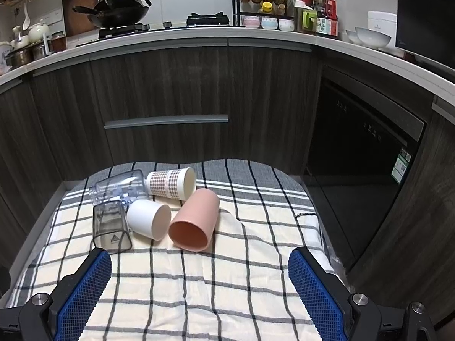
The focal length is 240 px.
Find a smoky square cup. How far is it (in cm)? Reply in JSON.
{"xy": [112, 230], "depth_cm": 37.4}
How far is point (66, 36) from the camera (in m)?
1.188
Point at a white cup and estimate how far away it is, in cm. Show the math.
Pixel: (148, 220)
Endpoints: (142, 235), (154, 201)
Apparent span = sqrt((154 - 142)^2 + (235 - 201)^2) = 36 px
Actual span: about 6.4 cm
Distance from the camera = focal length * actual span / apparent span = 240 * 6.4 / 36 = 42.7 cm
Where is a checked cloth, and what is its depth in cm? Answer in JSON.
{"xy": [196, 304], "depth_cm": 32.3}
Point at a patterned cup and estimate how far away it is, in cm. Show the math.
Pixel: (171, 182)
Endpoints: (170, 170), (173, 199)
Apparent span = sqrt((173 - 170)^2 + (199 - 170)^2) = 29 px
Actual span: about 6.2 cm
Distance from the camera = focal length * actual span / apparent span = 240 * 6.2 / 29 = 51.3 cm
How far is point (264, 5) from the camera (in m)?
0.931
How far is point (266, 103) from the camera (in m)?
0.962
